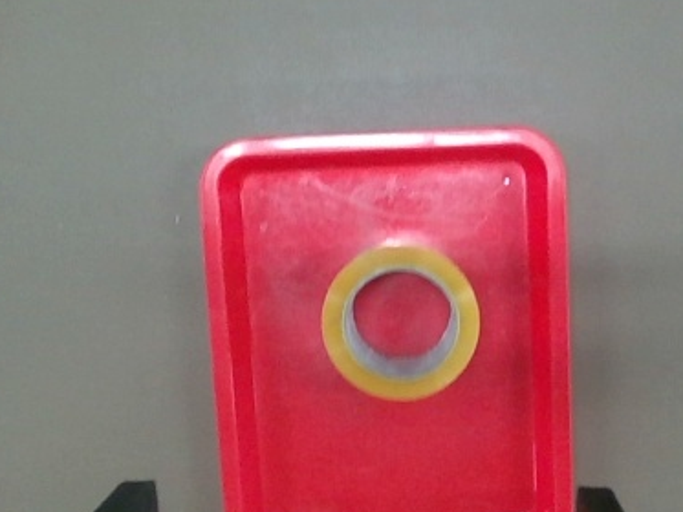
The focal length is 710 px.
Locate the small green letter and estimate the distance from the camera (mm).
I can't tell, because I don't see any small green letter.
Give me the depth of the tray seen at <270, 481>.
~573 mm
